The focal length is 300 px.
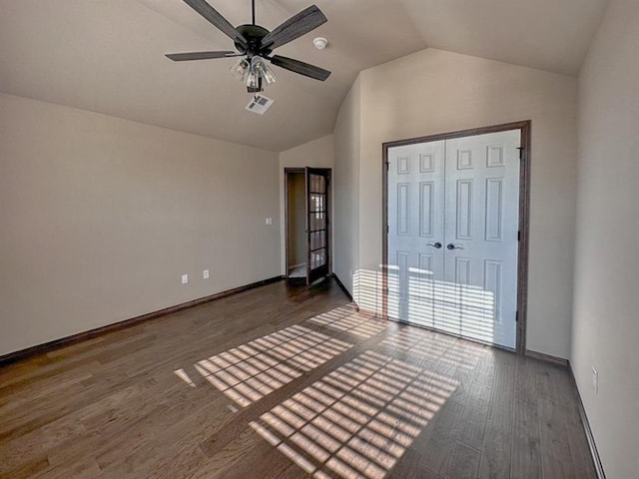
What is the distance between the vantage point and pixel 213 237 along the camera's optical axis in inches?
181

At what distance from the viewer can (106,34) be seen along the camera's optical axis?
2.44 metres

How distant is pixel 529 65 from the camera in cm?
253

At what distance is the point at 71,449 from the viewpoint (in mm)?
1759

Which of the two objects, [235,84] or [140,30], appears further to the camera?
[235,84]

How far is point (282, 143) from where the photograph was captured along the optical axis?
5371 mm

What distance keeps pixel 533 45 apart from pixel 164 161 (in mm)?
4021

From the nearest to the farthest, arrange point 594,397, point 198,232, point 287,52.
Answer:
point 594,397 < point 287,52 < point 198,232

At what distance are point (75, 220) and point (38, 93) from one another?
1.21 meters

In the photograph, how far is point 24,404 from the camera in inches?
85.7

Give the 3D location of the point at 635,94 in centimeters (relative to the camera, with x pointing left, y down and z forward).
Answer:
(-130, -60, 123)

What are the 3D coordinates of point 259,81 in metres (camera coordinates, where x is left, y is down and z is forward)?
(0.46, -1.21, 2.28)

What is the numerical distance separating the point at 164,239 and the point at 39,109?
1.78 m

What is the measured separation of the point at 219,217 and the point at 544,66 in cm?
422

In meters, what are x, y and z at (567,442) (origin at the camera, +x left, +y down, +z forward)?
(-1.45, 1.19, 1.74)

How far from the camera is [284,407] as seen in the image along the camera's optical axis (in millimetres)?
2100

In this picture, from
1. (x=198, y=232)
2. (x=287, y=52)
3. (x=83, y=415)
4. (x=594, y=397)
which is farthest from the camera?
(x=198, y=232)

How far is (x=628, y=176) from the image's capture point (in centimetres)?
130

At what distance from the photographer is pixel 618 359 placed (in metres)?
1.33

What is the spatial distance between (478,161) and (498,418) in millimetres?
2176

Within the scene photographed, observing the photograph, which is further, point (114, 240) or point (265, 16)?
point (114, 240)

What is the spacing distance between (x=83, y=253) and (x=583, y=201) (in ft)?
15.1

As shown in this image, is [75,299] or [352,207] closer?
[75,299]
